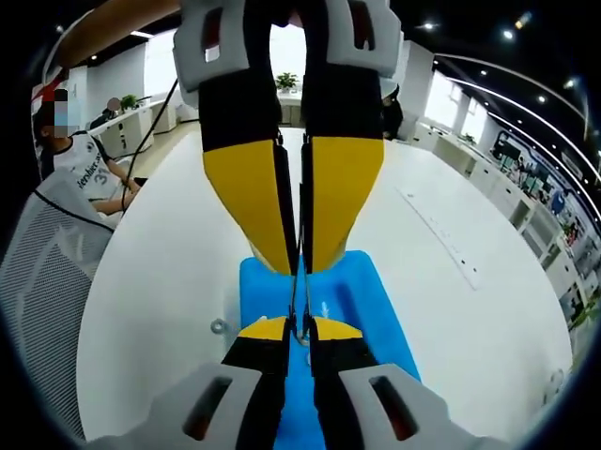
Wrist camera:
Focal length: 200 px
Say the depth of the washer at (218, 326). Measure in centimetres. Digits only.
16.3
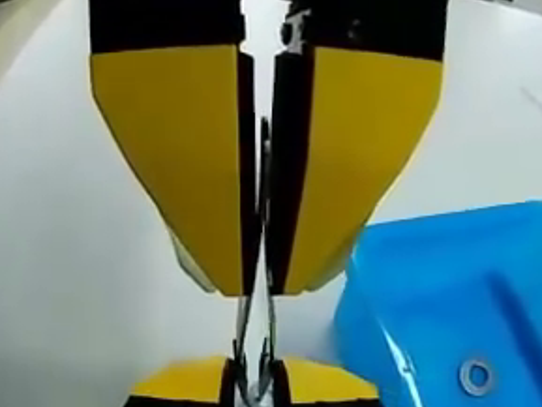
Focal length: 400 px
Say the depth of point (299, 241). Measure in centimetres. Digits only.
6.8
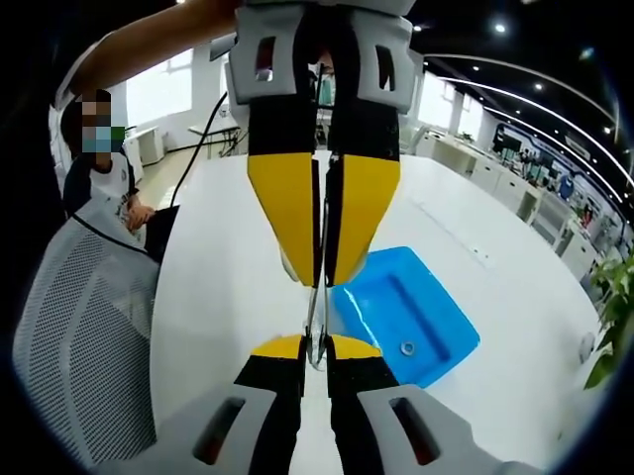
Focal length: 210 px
Say the depth of point (340, 159). Measure in centimetres. Digits only.
6.5
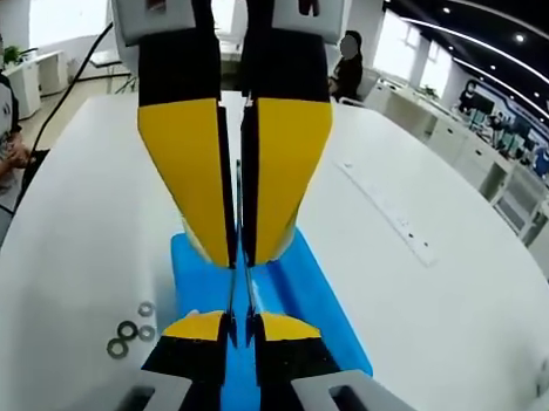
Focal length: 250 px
Say the depth of point (106, 16). Measure in centimetres. Digits only.
245.5
